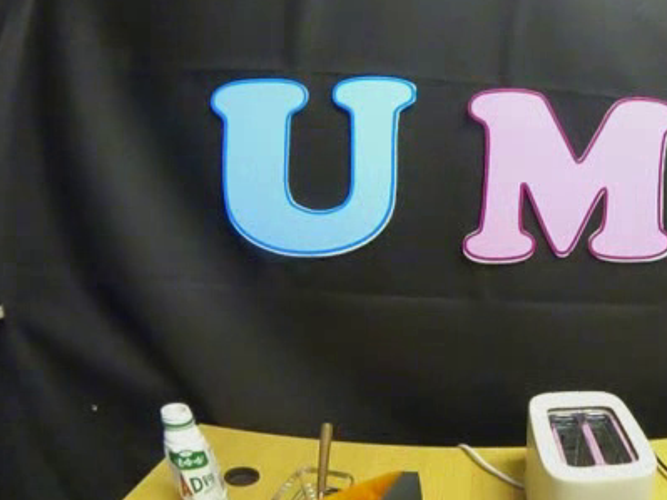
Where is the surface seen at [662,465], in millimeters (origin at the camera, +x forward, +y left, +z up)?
(577, -419, -352)

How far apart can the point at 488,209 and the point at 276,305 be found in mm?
389

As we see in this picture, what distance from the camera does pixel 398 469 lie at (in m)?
0.71

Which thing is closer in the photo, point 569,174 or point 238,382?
point 569,174

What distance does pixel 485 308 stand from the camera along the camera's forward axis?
2.697 ft

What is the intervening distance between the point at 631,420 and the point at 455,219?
0.43 m

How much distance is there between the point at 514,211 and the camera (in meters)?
0.79

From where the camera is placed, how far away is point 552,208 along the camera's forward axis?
77.2 cm

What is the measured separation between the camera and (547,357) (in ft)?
2.67

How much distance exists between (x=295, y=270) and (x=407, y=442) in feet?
1.28

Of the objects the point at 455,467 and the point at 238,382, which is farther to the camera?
the point at 238,382

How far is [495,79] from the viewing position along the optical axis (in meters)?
0.76

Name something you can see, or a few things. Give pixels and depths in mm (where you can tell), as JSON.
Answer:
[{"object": "small bottle", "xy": [198, 465], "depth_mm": 553}, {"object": "glass holder", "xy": [305, 482]}, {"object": "white toaster", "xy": [585, 470], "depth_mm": 426}]

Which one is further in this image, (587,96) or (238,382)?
(238,382)

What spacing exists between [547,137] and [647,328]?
15.95 inches

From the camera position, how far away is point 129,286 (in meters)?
0.92

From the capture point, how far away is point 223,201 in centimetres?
87.7

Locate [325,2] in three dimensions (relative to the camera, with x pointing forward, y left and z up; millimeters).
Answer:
(789, 46, 443)
